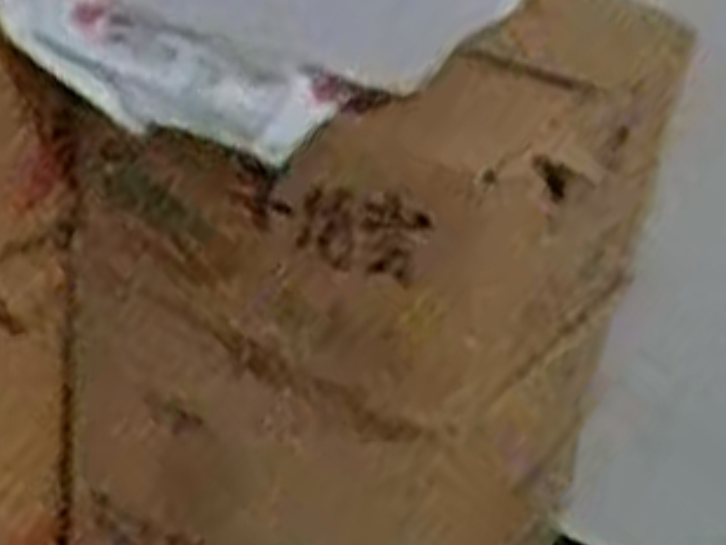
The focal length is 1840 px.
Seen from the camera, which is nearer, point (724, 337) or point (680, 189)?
point (680, 189)

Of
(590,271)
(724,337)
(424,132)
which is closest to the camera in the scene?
(424,132)

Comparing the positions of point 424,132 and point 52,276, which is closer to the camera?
point 424,132

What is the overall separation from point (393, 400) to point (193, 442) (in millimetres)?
179

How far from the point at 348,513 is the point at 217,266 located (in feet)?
0.677

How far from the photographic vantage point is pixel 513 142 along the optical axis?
1.139 meters

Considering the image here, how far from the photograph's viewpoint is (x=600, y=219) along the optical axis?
4.133 feet

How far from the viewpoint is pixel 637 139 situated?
124.3 centimetres

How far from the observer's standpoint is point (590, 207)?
1.240 m

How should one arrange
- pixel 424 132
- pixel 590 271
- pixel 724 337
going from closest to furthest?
pixel 424 132
pixel 590 271
pixel 724 337

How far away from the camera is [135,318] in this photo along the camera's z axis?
1294mm

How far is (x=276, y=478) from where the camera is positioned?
4.283 feet

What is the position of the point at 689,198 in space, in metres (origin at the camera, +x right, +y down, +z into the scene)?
(0.239, -0.054, 1.363)

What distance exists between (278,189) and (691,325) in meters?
0.514

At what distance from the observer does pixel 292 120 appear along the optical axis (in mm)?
1122

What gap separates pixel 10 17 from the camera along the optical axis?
119.0 centimetres

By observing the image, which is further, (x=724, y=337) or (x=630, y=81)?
(x=724, y=337)

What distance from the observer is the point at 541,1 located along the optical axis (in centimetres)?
116.4

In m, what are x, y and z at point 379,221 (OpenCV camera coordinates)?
(0.010, -0.032, 1.151)

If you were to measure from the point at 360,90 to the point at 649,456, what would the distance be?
2.475 feet

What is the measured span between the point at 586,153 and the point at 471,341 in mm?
142

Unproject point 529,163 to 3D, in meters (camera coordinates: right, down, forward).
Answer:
(0.104, -0.068, 1.151)

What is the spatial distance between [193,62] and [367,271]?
175mm
